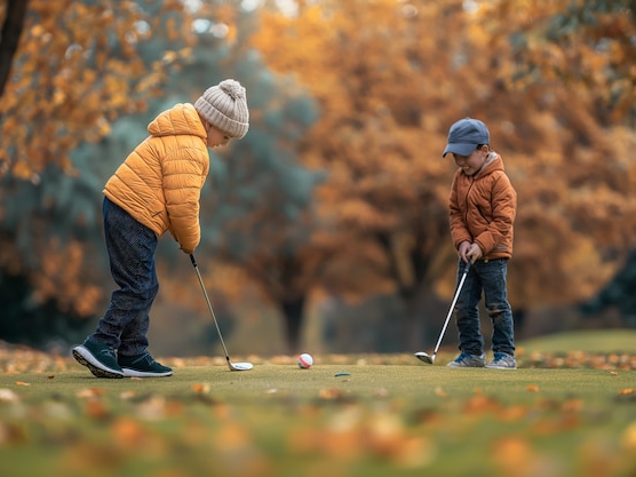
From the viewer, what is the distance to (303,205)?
27846 mm

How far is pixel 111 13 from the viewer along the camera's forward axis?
15.2 metres

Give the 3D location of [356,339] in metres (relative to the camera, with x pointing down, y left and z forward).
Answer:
(3.89, -1.48, 42.34)

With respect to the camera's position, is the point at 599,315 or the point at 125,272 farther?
the point at 599,315

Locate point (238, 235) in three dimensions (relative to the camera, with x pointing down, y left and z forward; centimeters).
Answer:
(-9, 207, 2846)

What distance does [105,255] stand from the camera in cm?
2448

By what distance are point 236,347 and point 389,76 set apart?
16.7 meters

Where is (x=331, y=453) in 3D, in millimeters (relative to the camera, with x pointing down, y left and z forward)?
(658, -40, 3351)

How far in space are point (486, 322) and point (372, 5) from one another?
10362 mm

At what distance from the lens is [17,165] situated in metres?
14.6

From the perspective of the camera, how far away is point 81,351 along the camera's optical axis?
286 inches

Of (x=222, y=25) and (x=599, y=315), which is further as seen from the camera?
(x=599, y=315)

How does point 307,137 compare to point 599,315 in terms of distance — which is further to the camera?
point 599,315

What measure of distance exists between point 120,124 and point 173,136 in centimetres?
1578

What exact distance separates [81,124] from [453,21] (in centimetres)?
1446

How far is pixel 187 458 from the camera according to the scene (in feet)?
11.0

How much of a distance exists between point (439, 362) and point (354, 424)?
664cm

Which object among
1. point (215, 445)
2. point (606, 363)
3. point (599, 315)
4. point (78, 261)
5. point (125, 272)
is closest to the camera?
point (215, 445)

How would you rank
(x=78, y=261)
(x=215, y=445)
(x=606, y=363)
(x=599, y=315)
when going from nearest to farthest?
(x=215, y=445), (x=606, y=363), (x=78, y=261), (x=599, y=315)

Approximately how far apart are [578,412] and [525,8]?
1157 cm

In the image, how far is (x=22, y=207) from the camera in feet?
76.4

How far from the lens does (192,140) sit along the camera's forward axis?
754 cm

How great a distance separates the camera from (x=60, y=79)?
1576 centimetres
